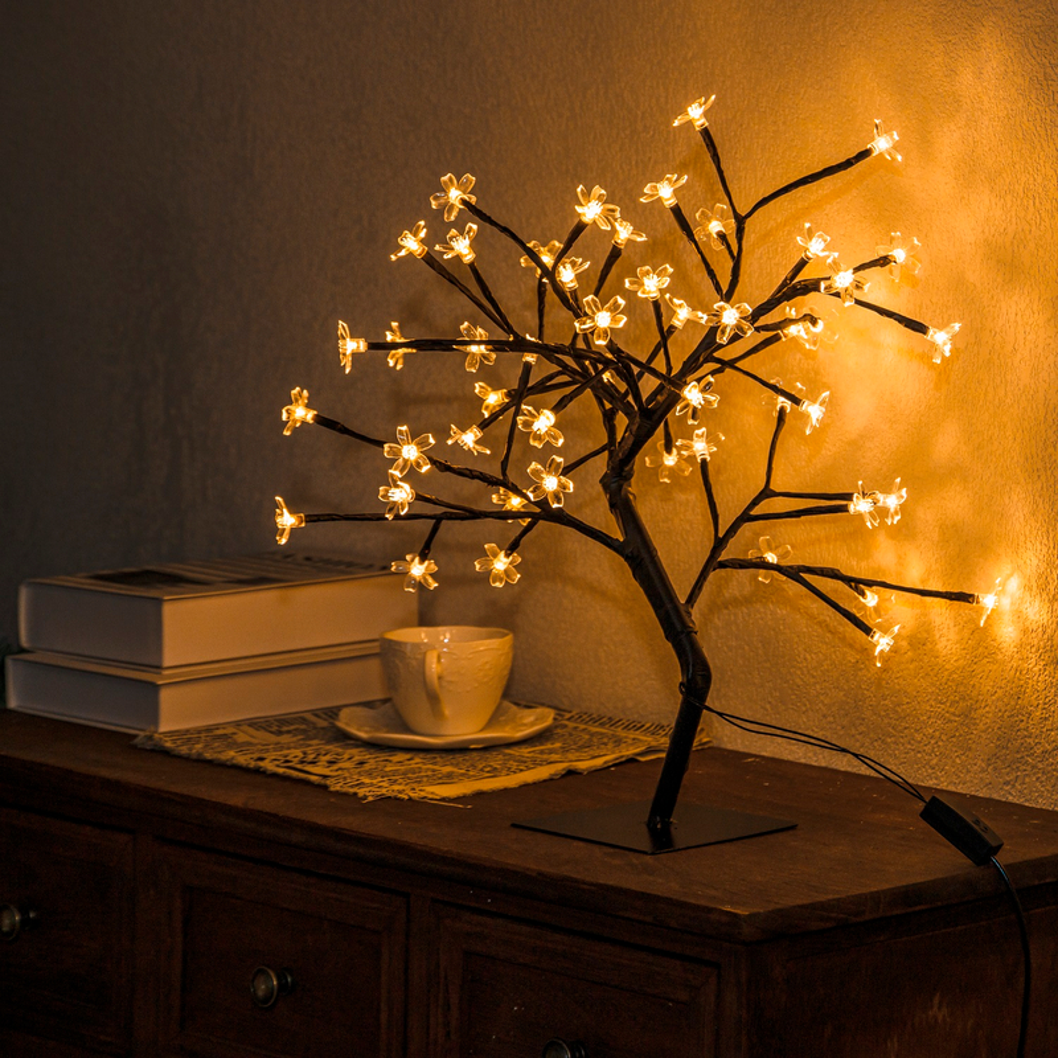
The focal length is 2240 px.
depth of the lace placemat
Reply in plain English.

I'd say 1.46 metres.

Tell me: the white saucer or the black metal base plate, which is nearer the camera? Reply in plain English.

The black metal base plate is in front.

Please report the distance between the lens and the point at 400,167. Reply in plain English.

Depth: 1.74 metres.

